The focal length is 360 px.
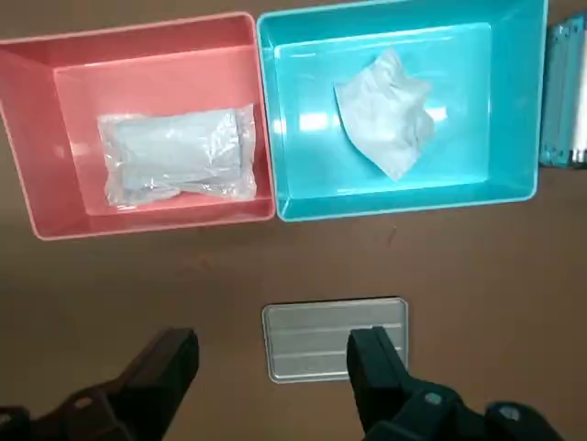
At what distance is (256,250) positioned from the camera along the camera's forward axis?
56.3 cm

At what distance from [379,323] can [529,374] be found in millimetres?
278

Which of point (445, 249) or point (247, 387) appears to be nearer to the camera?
point (445, 249)

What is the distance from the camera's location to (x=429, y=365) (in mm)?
601

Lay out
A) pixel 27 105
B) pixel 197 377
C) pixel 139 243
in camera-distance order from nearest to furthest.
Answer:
pixel 27 105, pixel 139 243, pixel 197 377

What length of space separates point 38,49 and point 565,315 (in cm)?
85.2

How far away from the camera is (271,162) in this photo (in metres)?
0.440

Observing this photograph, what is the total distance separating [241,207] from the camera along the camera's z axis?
0.528 metres

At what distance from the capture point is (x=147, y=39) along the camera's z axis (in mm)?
435

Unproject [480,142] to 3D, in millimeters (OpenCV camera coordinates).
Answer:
(269, -119, 515)

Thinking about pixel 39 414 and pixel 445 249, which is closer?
pixel 445 249

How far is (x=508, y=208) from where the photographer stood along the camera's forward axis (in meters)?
0.537

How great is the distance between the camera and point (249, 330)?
23.42 inches

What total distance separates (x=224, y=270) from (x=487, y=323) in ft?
1.445

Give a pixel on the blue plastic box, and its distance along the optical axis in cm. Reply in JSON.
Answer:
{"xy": [404, 205], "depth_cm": 45.7}

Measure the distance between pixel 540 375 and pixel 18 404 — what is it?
0.926 m

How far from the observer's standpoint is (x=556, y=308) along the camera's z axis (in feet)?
1.875

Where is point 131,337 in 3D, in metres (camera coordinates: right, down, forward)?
(-0.282, 0.194, 0.605)
